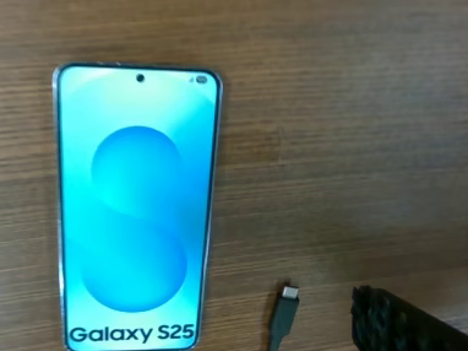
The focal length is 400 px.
breadth of the phone at (x=135, y=111) = 6.9cm
the phone at (x=135, y=111) depth from viewpoint = 17.1cm
